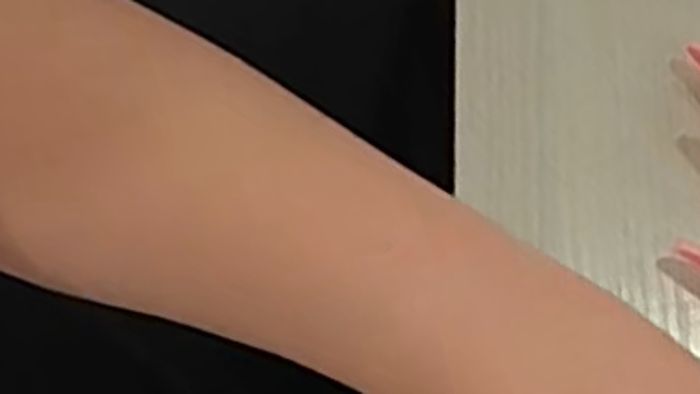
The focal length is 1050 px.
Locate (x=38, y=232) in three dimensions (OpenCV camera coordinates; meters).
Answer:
(-0.079, 0.009, 0.278)

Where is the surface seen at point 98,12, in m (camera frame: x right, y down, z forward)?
(-0.066, -0.049, 0.283)

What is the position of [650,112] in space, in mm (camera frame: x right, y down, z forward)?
(94, -26, 321)

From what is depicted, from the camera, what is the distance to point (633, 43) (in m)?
0.337

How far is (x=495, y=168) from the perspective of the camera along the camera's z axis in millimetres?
321

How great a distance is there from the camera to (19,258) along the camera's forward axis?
29.3 cm

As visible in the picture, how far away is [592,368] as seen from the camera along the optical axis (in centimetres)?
21.5

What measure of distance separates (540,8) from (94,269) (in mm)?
169

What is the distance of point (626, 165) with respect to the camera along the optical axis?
1.023 ft

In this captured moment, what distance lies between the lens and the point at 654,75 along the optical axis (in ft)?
1.078

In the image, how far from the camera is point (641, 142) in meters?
0.316

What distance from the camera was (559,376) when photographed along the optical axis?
0.217 m

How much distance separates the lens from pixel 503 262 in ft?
0.784
